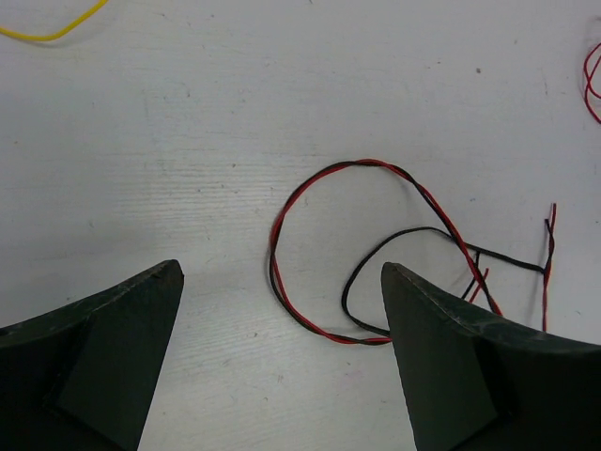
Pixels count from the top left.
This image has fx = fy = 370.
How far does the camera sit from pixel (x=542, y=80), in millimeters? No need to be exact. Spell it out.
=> Four hundred thirty-eight millimetres
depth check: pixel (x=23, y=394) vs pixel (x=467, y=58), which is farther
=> Pixel (x=467, y=58)
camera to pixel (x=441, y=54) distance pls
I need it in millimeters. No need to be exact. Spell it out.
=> Three hundred seventy-eight millimetres
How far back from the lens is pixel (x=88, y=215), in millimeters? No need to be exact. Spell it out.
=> Two hundred fifty-six millimetres
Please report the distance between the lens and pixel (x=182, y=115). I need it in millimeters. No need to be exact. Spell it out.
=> Two hundred eighty millimetres
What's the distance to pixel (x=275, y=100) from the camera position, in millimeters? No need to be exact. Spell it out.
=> Three hundred eight millimetres
